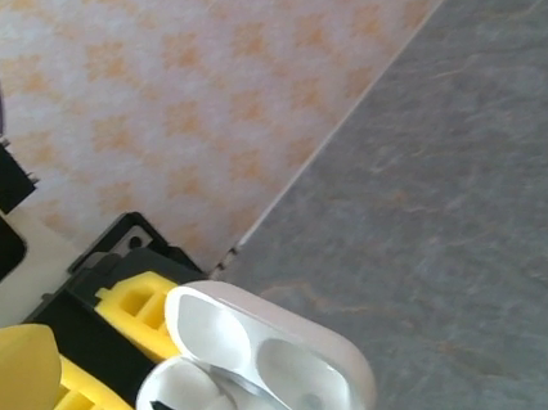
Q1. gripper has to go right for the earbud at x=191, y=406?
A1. No

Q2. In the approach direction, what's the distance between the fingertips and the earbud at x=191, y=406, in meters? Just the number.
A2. 0.01

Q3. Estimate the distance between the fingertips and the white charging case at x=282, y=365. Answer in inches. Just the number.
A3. 1

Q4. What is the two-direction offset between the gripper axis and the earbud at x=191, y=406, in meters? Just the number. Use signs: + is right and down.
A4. [-0.03, 0.03]

